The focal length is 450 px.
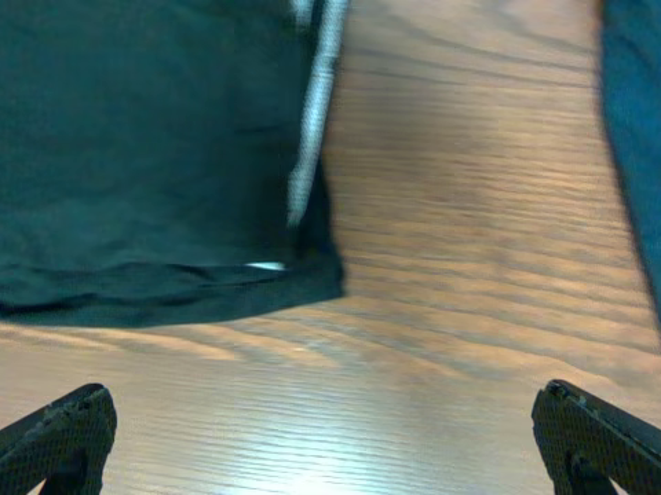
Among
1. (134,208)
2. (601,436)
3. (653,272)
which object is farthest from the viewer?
(653,272)

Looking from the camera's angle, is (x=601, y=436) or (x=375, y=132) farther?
(x=375, y=132)

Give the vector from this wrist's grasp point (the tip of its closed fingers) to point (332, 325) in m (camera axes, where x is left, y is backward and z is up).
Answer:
(-0.003, -0.180, -0.014)

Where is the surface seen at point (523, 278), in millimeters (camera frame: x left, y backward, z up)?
(-119, -275, -19)

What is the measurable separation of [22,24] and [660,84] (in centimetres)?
41.0

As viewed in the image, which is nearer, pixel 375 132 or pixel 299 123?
pixel 299 123

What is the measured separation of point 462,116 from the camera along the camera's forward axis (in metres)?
0.30

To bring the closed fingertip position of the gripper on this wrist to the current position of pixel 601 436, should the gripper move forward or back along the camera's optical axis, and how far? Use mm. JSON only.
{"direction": "back", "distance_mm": 22}

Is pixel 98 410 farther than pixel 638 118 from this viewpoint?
No

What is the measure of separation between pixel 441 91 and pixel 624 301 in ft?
0.58

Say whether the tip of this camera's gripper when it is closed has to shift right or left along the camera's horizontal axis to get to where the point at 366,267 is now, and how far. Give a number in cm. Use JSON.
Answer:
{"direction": "right", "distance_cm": 2.5}

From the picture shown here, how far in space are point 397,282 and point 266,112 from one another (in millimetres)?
130

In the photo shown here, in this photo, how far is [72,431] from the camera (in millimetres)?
80

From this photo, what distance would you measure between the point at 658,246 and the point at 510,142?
0.359 ft

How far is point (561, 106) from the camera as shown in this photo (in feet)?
0.97

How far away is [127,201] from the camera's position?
0.805 ft

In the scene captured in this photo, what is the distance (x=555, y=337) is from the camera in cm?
26.7

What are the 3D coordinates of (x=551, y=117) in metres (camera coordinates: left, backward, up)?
(-0.146, -0.295, 0.086)

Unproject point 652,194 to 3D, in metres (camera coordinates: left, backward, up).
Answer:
(-0.200, -0.278, 0.033)

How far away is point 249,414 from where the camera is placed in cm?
26.7

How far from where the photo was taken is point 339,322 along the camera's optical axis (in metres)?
0.28

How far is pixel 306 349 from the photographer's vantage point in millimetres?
273

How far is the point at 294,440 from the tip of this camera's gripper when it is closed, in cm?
18.7

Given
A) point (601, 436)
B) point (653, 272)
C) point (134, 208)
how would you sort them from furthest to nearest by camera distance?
point (653, 272), point (134, 208), point (601, 436)

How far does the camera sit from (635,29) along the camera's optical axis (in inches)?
11.90

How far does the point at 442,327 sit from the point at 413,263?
1.69 inches

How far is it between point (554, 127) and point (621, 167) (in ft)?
0.16
